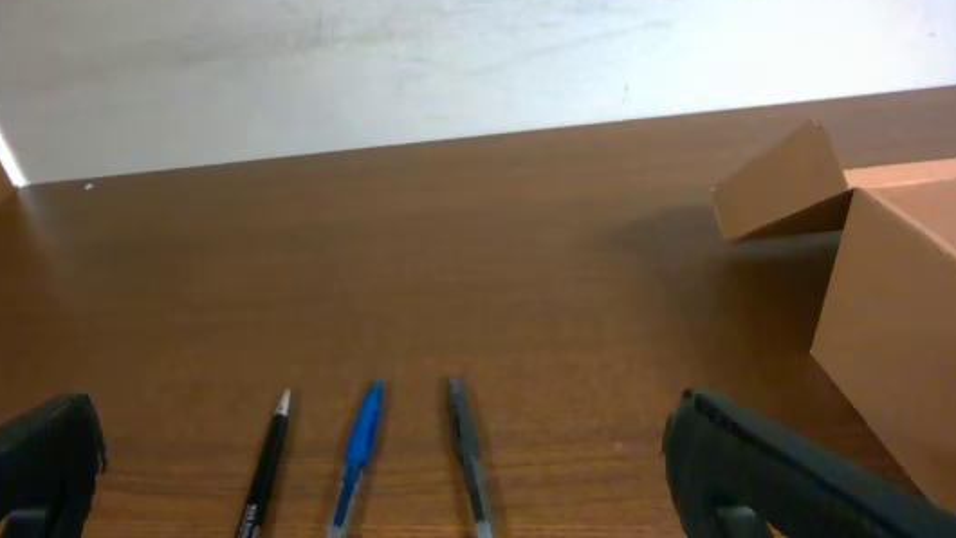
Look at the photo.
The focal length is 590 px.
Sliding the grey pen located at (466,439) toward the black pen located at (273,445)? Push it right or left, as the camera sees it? left
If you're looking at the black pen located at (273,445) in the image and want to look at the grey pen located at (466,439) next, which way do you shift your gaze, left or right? right
